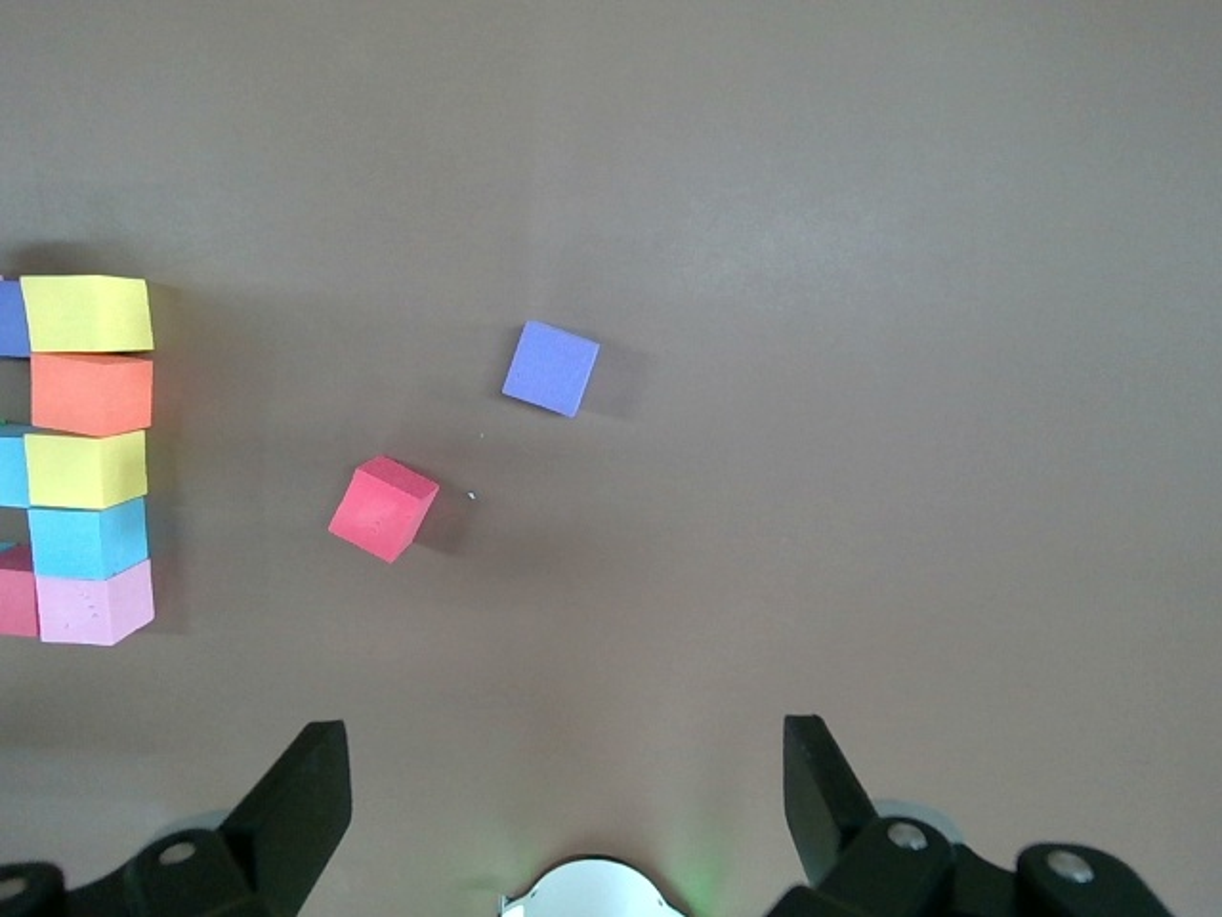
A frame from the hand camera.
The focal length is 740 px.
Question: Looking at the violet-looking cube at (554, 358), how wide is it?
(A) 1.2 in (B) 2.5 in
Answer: B

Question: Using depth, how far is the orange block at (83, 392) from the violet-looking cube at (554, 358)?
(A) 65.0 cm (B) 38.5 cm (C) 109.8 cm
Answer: B

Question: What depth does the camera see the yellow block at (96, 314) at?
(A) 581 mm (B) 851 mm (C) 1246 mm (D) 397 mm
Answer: A

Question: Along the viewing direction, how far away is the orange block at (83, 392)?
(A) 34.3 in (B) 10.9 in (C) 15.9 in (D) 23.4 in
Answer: D

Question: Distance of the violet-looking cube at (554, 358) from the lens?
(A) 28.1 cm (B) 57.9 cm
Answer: B

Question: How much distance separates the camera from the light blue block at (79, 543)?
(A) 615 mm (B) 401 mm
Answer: A

